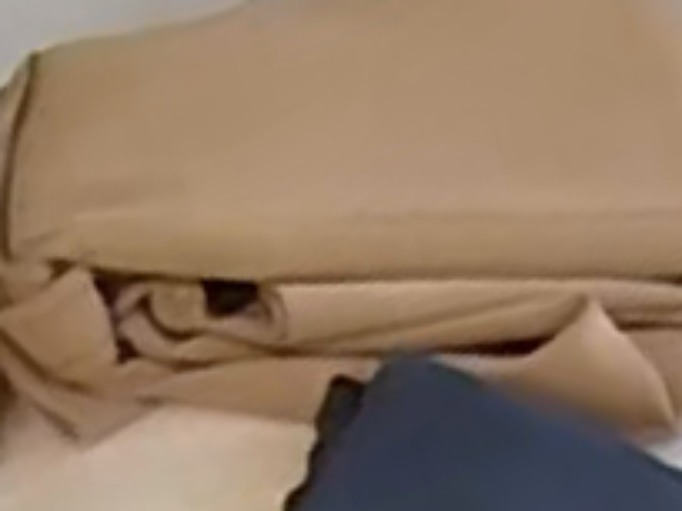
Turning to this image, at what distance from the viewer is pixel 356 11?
115.5 centimetres

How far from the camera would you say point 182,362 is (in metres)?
0.938

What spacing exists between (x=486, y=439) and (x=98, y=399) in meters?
0.189

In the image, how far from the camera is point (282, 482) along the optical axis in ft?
2.823

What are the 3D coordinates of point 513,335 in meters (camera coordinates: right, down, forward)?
(0.074, 0.034, 0.919)

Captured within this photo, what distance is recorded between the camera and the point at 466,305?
0.935 metres

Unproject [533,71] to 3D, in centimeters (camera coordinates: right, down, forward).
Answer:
(9.6, -9.2, 107.3)

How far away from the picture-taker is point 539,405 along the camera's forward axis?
2.869 feet

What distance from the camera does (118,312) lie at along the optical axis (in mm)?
948

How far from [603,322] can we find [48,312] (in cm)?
23.9

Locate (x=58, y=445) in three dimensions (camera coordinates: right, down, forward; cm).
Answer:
(-12.2, 8.2, 92.2)

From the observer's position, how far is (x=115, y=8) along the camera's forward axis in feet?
5.331

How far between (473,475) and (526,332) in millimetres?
124

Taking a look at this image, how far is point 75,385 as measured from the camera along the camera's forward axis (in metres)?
0.933

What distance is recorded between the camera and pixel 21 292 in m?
0.925
